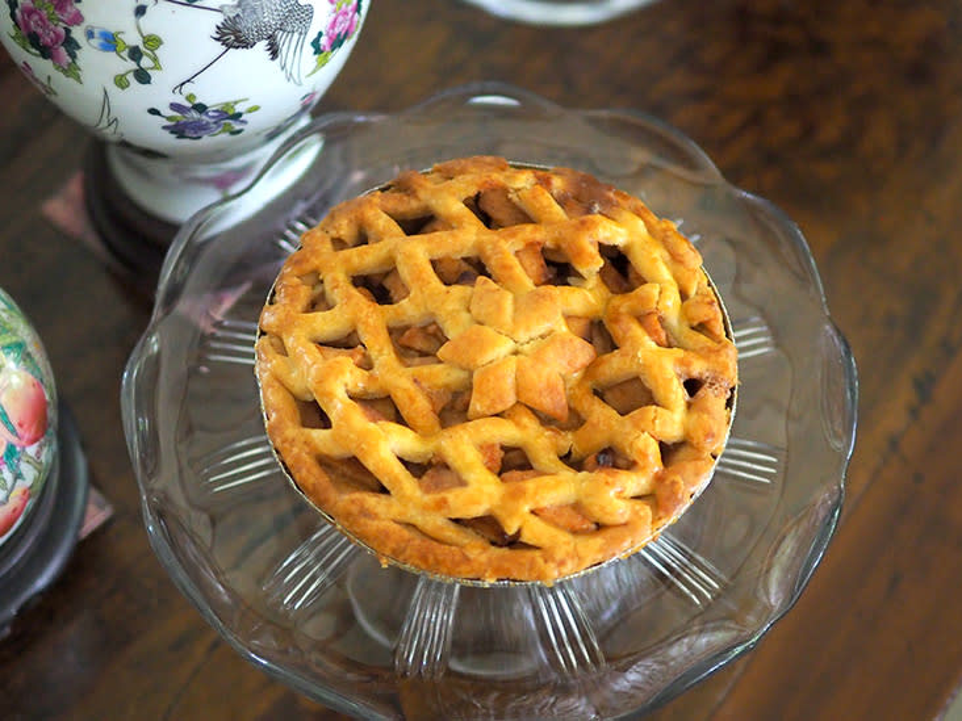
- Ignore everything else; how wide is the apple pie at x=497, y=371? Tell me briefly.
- Maybe 19 cm.
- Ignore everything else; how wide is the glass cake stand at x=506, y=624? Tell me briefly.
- Maybe 31 cm.
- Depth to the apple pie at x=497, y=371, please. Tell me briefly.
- 73 cm from the camera.
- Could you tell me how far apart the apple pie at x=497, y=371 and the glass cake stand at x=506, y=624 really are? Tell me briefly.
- Straight line: 12 cm.
